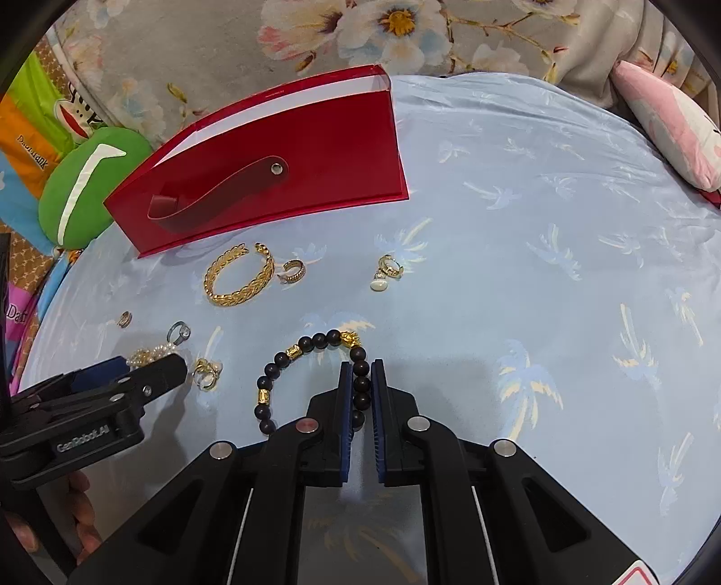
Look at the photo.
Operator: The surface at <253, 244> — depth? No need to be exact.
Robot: 22 centimetres
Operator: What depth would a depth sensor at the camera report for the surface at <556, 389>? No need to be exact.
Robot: 11 centimetres
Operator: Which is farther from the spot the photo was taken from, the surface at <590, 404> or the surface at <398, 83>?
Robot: the surface at <398, 83>
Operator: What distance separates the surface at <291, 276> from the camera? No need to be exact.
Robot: 18 centimetres
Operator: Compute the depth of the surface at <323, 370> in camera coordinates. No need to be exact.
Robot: 14 centimetres
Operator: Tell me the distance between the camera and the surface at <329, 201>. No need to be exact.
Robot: 22 centimetres
